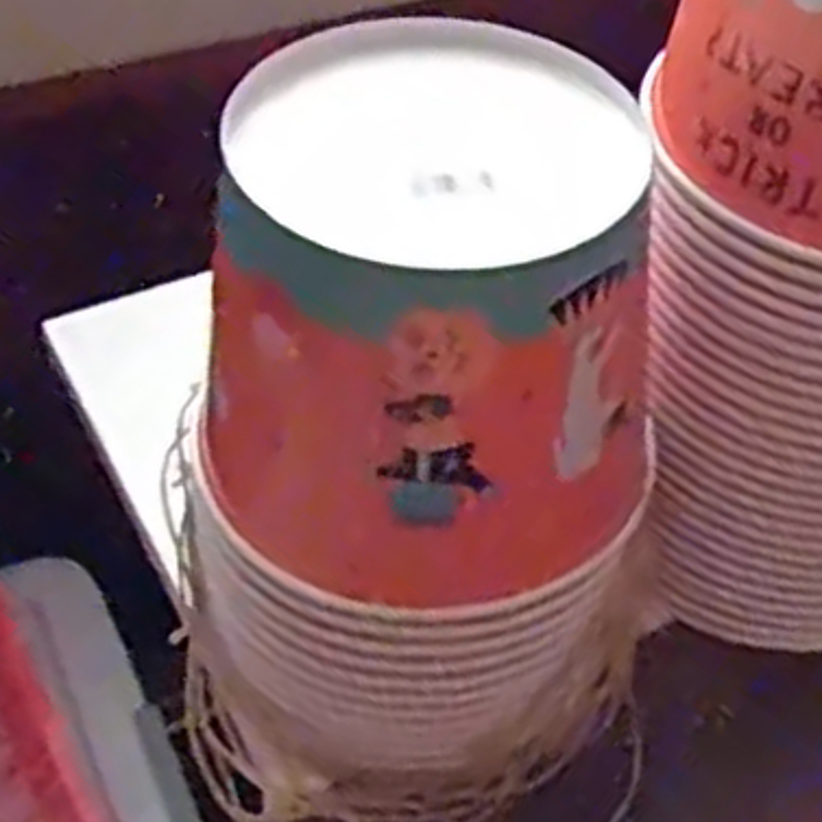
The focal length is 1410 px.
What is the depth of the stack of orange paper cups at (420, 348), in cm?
47.9
